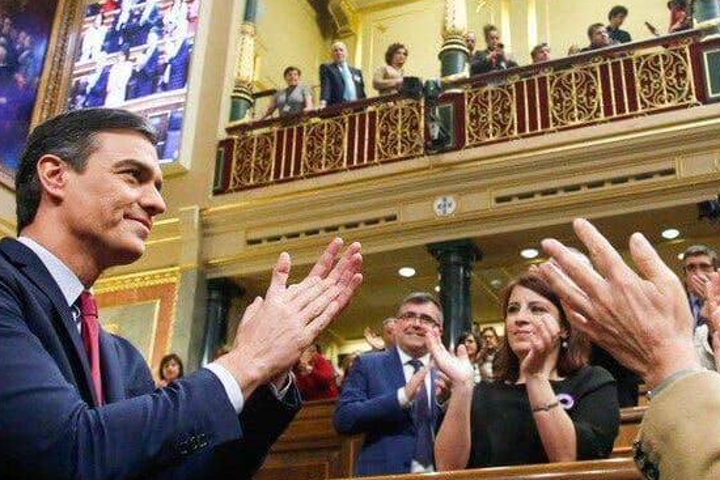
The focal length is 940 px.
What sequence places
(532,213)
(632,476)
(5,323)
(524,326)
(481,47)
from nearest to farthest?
(5,323)
(632,476)
(524,326)
(532,213)
(481,47)

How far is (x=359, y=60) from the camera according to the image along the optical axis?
38.5 ft

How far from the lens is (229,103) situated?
9.16 meters

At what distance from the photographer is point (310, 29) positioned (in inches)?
459

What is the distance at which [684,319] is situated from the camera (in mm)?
992

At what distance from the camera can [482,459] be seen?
2.51m

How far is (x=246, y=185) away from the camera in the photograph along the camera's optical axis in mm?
8630

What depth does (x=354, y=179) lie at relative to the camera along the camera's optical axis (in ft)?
26.6

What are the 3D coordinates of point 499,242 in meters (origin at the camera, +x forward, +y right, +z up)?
(7.78, 1.17, -0.02)

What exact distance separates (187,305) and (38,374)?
7.21m

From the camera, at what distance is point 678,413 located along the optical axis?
898mm

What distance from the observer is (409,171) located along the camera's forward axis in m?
7.93

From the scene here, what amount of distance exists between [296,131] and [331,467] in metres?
3.69

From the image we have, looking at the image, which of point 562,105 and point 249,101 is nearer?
point 562,105

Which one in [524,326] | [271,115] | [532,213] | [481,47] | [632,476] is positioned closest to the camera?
[632,476]

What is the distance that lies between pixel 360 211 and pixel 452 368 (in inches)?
223

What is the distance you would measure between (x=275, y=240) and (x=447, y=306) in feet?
5.80

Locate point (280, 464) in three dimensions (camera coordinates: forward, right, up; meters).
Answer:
(6.18, -0.50, -1.45)

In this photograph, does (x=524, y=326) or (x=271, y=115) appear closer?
(x=524, y=326)

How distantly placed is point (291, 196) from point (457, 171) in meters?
1.53

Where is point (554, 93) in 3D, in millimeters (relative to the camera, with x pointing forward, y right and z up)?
(7742, 1640, 1235)

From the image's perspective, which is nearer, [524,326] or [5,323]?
[5,323]

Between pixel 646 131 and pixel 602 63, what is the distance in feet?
2.73
